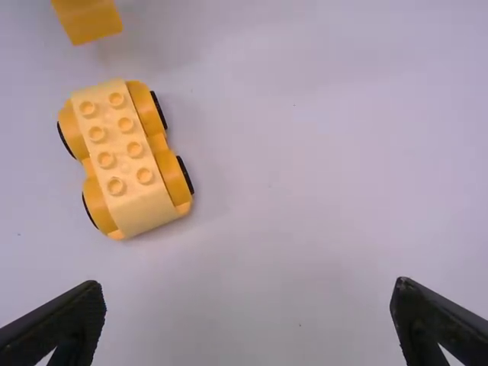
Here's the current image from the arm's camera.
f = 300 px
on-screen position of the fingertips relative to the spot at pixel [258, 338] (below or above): above
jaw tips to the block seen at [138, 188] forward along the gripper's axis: 74 millimetres
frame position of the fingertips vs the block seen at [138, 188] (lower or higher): lower
